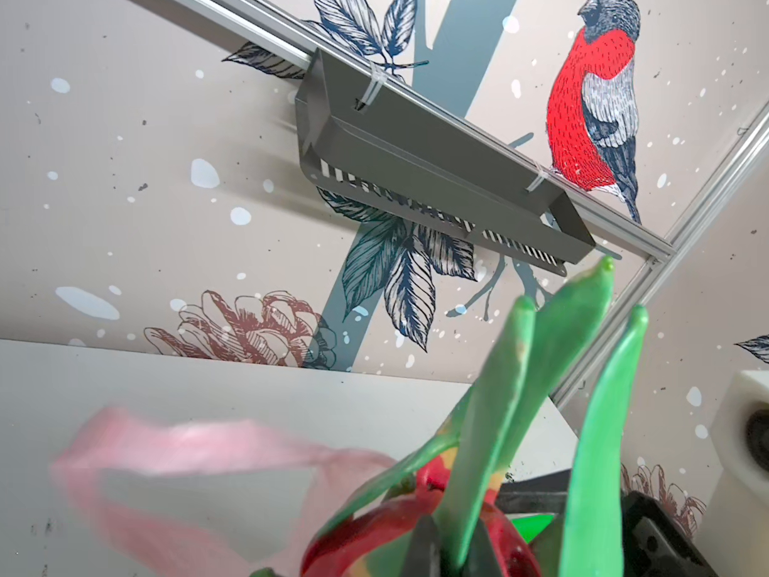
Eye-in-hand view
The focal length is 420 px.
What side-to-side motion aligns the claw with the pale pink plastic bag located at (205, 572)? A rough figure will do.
Left: 9 inches.
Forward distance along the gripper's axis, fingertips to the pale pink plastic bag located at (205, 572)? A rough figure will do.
Roughly 7 inches.
